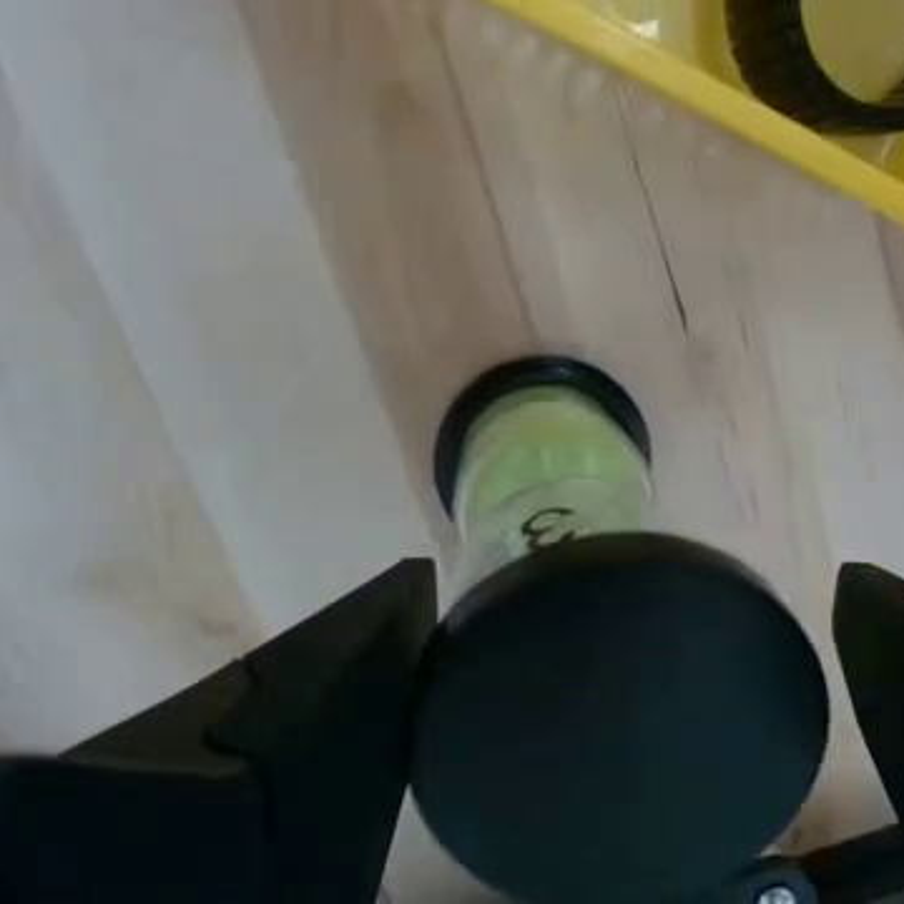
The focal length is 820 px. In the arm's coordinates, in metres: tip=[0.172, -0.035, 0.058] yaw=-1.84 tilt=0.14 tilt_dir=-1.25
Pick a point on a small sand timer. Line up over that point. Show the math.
Small sand timer: pixel (541, 465)
Spot straight below the gripper: (641, 596)
Gap right in the picture ≈ -0.010 m
Gap up in the picture ≈ 0.008 m
Picture right, in the arm's axes = (cos(yaw), sin(yaw)) = (cos(-1.84), sin(-1.84)) = (-0.266, -0.964)
Picture up, in the arm's axes = (-sin(yaw), cos(yaw)) = (0.964, -0.266)
Move = gap right × picture right + gap up × picture up = -0.010 × (-0.266, -0.964) + 0.008 × (0.964, -0.266) = (0.010, 0.008) m
Target = tip + move = (0.172, -0.035) + (0.010, 0.008) = (0.182, -0.027) m
Distance to move = √(0.010² + 0.008²) = 0.013 m
Lined up before the move (within 0.02 m)? 0.013 < 0.02, so yes
